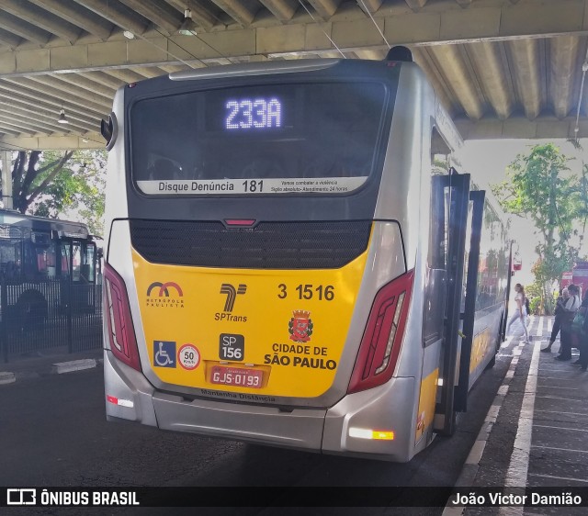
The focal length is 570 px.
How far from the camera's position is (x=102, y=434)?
6.41 metres

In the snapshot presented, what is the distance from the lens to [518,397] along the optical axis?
919 centimetres

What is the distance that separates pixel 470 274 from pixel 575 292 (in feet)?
28.5

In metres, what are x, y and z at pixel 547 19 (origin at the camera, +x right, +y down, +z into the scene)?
(4.54, -4.28, 10.18)

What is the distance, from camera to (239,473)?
5.25 metres

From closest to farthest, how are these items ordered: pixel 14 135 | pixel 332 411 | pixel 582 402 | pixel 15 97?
pixel 332 411 < pixel 582 402 < pixel 15 97 < pixel 14 135

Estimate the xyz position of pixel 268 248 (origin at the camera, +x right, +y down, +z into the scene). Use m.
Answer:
(-0.19, -0.07, 4.17)

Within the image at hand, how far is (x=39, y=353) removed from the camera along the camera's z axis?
12023mm

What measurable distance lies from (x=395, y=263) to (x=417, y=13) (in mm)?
8727

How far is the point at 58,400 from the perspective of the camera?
8.13 metres

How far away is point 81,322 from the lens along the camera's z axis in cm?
1246

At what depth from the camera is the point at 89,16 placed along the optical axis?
1223 centimetres

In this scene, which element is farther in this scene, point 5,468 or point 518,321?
point 518,321

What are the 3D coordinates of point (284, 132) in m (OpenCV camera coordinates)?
(-0.07, -0.94, 4.27)

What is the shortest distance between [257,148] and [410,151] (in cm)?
115

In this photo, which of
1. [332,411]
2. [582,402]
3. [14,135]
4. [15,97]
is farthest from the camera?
[14,135]

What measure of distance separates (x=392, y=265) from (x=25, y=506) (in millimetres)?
3382

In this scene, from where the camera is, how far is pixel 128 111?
4766 mm

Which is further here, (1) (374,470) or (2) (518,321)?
(2) (518,321)

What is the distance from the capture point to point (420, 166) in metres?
4.04

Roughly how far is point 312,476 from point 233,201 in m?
2.69

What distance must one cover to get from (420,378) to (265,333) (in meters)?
1.17

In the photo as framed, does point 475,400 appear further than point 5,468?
Yes
